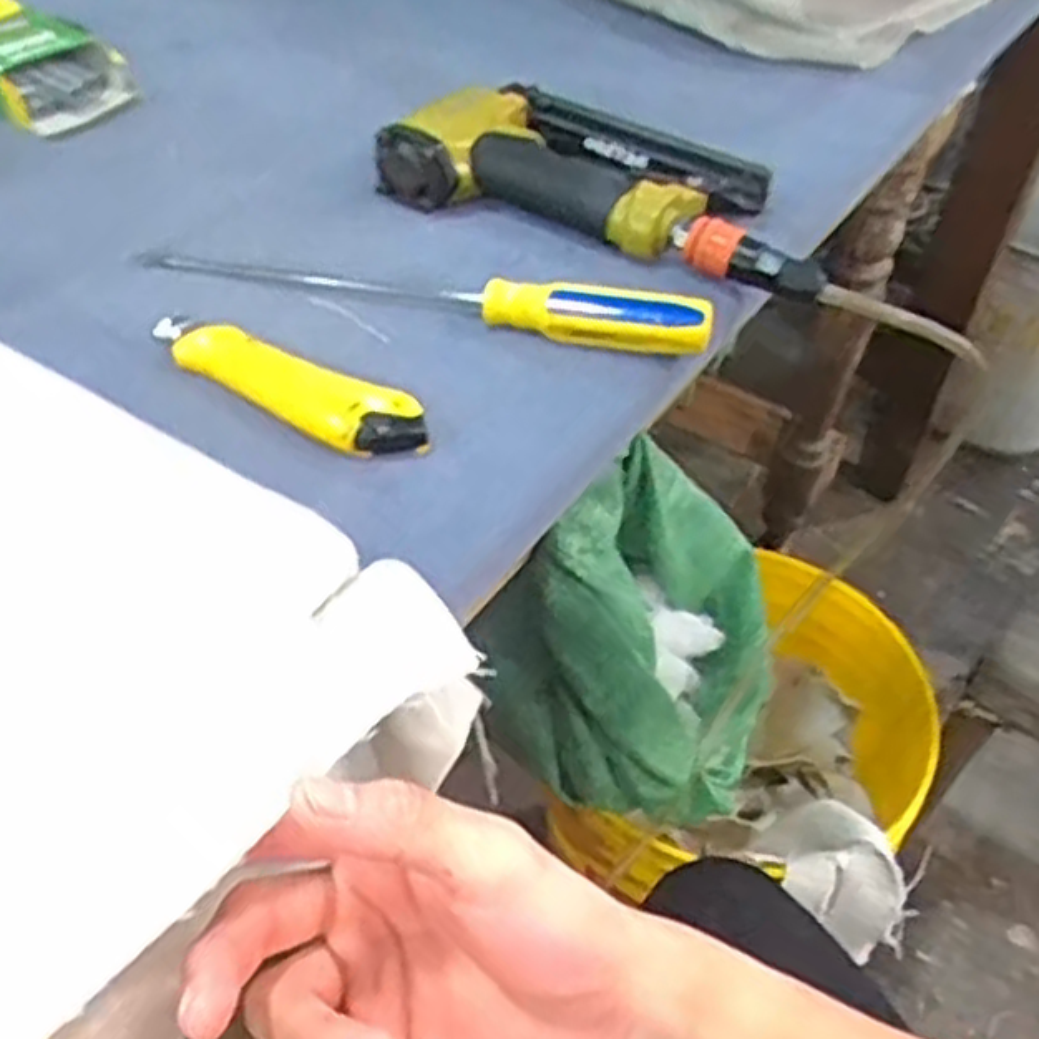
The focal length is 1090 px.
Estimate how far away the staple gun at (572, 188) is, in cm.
64.0
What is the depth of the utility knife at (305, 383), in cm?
50.9
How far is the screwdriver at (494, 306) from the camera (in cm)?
55.2
